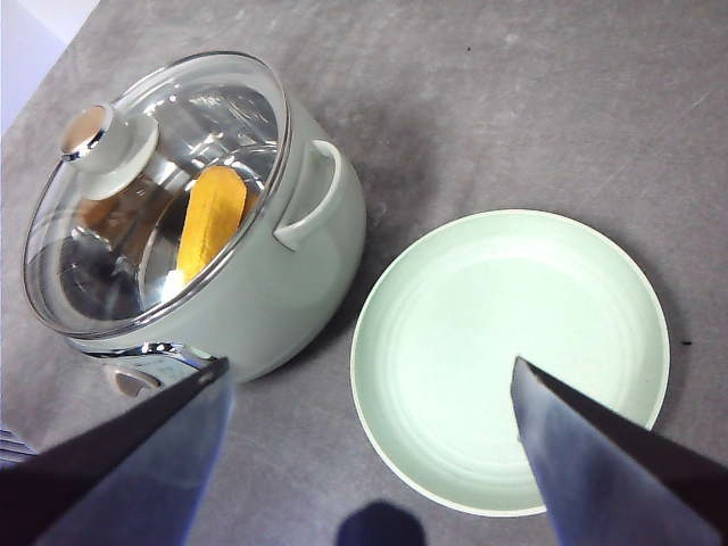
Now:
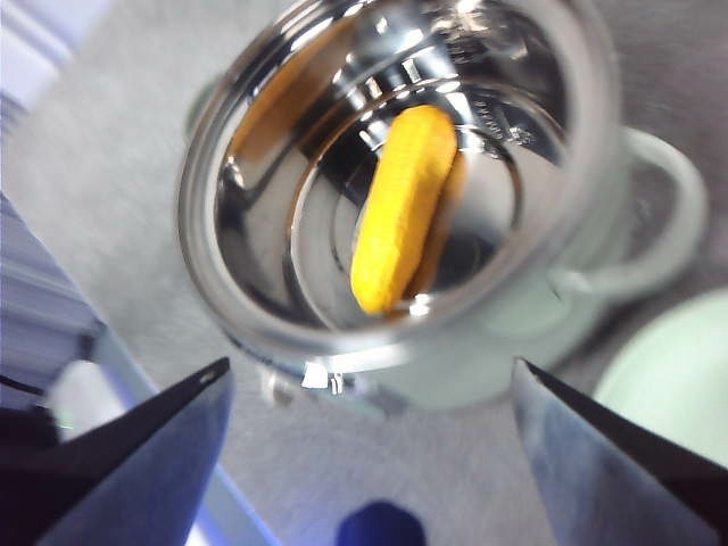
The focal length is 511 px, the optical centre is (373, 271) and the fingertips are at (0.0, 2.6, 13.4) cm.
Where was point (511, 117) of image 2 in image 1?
[267, 161]
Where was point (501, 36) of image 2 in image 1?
[242, 112]
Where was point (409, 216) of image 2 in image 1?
[210, 239]
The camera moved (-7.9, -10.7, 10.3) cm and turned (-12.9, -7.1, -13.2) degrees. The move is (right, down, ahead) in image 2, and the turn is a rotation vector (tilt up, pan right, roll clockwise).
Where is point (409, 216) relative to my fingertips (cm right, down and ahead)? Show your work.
Match in image 1: (210, 239)
Lens distortion: small
Corrected for the turn = (210, 239) rotated by (12.9, 7.1, 13.2) degrees = (296, 93)
Disparity in y = 93 - 216 = -123 px
Pixels from centre = 93 - 271 = -178 px
Depth = (focal length * move down - pixels from centre * move ahead) / disparity = (511 * (-10.7) - (-178) * 10.3) / (-123) = (-5467.7 - (-1833.4)) / (-123) = -3634.3 / (-123) = 29.5 cm
Right of the camera = (x - centre x) * depth / focal length = (409 - 373) * 29.5 / 511 = 2.1 cm
Down from the camera = (y - centre y) * depth / focal length = (216 - 271) * 29.5 / 511 = -3.2 cm
Offset = (right, down, depth) - fingertips = (2.1, -3.2, 29.5) - (0.0, 2.6, 13.4) = (2.1, -5.8, 16.1) cm
Is that point where the fingertips would close? no
